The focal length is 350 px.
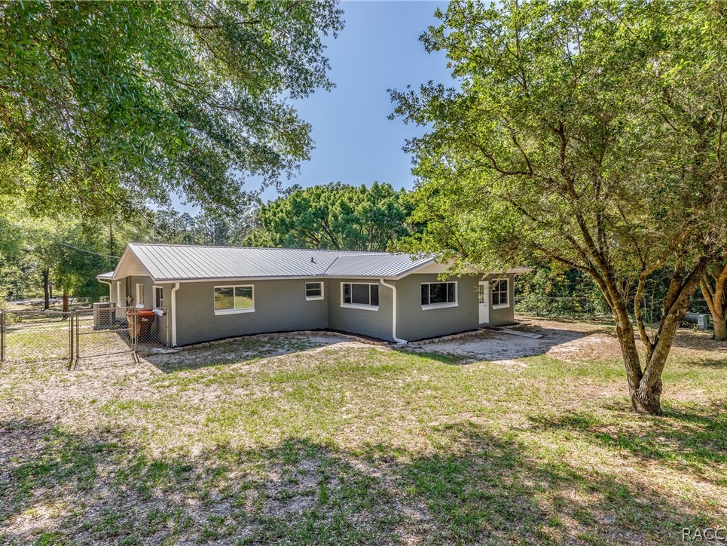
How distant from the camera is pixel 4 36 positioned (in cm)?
299

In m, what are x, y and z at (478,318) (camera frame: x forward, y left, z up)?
(13.46, -4.43, -1.76)

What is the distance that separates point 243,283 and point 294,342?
8.74 ft

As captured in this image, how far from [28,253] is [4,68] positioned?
26938 mm

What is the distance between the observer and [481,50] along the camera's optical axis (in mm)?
4627

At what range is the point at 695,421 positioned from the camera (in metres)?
4.99

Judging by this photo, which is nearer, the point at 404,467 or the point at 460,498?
the point at 460,498

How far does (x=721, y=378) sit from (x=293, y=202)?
22.1 metres

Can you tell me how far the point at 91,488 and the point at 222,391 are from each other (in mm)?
2998

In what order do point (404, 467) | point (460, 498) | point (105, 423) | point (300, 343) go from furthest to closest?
1. point (300, 343)
2. point (105, 423)
3. point (404, 467)
4. point (460, 498)

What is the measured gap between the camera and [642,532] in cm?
276

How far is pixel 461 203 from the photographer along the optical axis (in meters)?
5.50

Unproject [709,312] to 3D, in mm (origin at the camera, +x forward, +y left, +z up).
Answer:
(15586, -15765, -1806)

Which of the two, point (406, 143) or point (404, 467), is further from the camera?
point (406, 143)

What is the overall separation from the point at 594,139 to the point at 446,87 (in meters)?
2.08

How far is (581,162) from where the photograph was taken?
15.4 feet

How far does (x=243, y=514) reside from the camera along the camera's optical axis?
3.14 metres

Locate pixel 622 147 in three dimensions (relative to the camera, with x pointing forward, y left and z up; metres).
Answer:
(4.43, -3.33, 1.61)

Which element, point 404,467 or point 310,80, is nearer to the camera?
point 404,467

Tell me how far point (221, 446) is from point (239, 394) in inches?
78.2

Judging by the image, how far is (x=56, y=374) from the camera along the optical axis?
762 centimetres

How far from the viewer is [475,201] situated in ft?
17.9

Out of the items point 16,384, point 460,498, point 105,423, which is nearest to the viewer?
point 460,498
